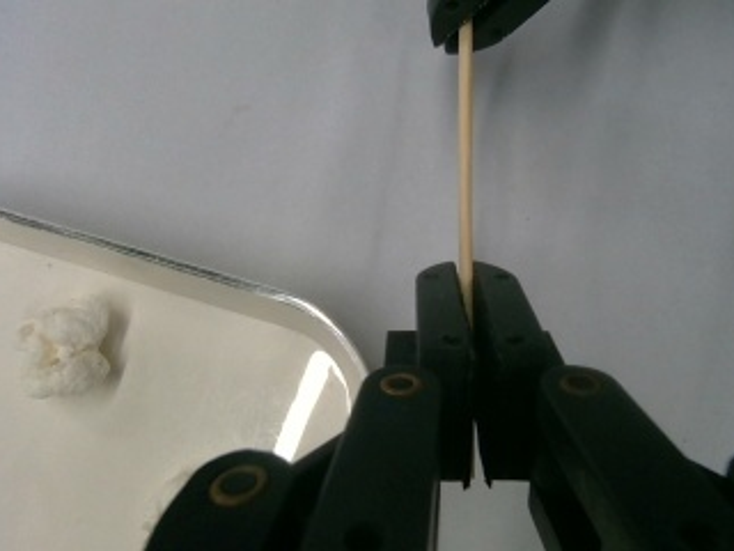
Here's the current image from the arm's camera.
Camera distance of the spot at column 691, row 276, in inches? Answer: about 4.7 in
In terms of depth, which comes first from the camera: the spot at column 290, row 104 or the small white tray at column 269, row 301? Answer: the small white tray at column 269, row 301
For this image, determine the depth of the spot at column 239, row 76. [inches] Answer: about 5.6 in
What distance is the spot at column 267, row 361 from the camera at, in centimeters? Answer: about 13.1 cm
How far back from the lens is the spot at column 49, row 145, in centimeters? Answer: about 15.0 cm
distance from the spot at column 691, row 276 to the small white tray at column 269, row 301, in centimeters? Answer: about 10.4 cm
